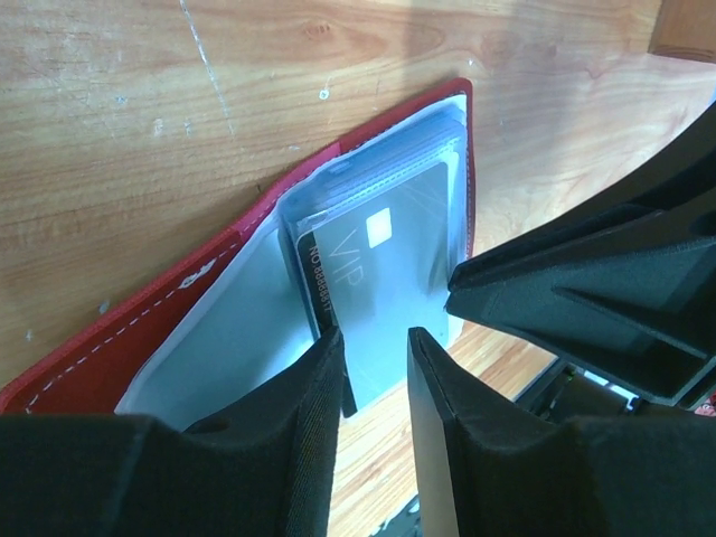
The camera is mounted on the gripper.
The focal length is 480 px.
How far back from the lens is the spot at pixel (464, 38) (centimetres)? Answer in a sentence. Measured from the camera, the spot at pixel (464, 38) is 16.4 cm away.
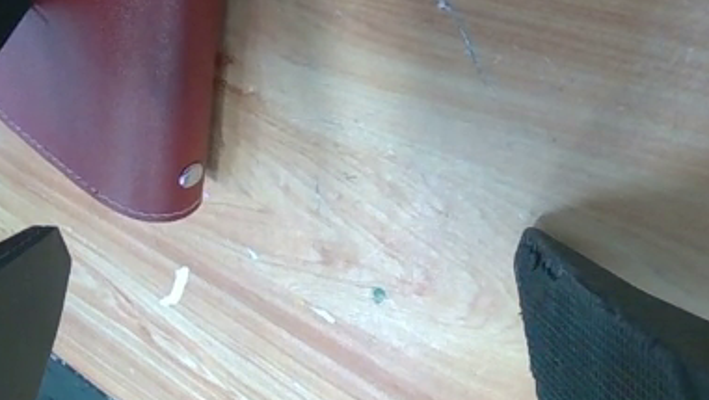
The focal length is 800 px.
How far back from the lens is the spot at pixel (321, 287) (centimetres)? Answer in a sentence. Measured from the camera, the spot at pixel (321, 287) is 20.6 cm away.
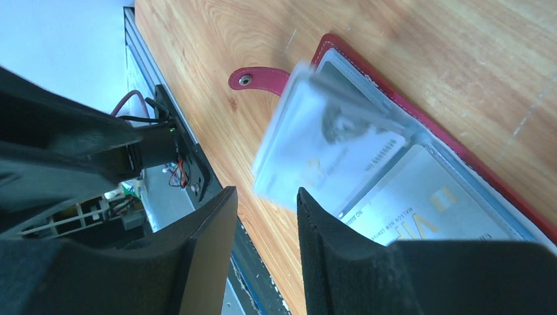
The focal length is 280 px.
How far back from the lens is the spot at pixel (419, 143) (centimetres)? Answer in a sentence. Measured from the camera, the spot at pixel (419, 143) is 13.4 cm away.
